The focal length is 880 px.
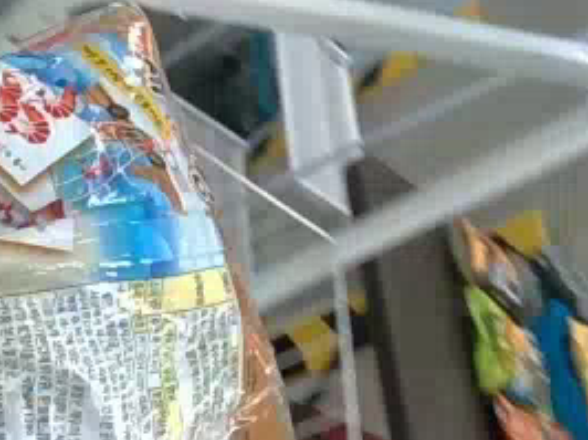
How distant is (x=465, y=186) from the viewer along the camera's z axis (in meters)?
0.518

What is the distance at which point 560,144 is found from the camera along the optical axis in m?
0.493

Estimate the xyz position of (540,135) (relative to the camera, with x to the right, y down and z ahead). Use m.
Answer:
(0.133, -0.045, 0.496)

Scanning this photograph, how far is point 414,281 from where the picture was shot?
131.5 cm

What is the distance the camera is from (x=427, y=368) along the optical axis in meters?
1.221

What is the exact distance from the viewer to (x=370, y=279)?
4.161 ft

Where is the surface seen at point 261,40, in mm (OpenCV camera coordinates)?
(-102, -536, 2676)

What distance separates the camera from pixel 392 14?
16.91 inches

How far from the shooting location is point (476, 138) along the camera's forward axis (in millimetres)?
1887

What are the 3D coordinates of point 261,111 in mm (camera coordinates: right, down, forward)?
(-99, -316, 2609)

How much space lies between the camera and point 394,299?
125.1cm

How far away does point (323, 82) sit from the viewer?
6.768 ft
